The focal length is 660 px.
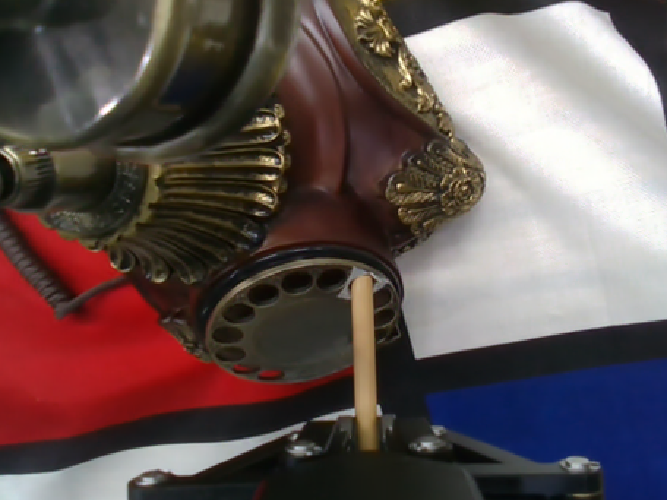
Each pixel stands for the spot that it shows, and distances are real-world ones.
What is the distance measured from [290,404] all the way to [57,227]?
202 millimetres

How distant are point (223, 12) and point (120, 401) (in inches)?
14.45

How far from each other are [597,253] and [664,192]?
4.2 centimetres

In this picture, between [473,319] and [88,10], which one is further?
[473,319]

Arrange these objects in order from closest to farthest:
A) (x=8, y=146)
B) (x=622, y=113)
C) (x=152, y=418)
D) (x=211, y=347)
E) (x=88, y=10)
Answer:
(x=88, y=10) → (x=8, y=146) → (x=211, y=347) → (x=622, y=113) → (x=152, y=418)

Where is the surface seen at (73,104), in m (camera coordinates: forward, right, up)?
(0.092, -0.035, 0.020)

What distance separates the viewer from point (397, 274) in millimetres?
281

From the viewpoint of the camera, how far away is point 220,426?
0.402 meters

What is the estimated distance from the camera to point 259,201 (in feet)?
0.818

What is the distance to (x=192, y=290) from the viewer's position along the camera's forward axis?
27.1cm

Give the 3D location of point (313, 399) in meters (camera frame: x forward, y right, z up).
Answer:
(0.382, -0.011, -0.086)

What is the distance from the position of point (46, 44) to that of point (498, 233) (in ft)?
0.894

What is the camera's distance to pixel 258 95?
105mm

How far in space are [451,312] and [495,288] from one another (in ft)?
0.088

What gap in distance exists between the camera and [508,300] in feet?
1.115

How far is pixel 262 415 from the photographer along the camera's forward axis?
39.2cm

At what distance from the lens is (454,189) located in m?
0.294

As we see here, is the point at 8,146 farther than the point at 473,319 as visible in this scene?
No

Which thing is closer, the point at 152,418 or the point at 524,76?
the point at 524,76

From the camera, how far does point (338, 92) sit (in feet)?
0.888

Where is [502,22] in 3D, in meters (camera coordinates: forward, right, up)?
(0.307, 0.080, 0.107)

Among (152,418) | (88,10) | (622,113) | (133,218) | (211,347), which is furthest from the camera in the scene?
(152,418)
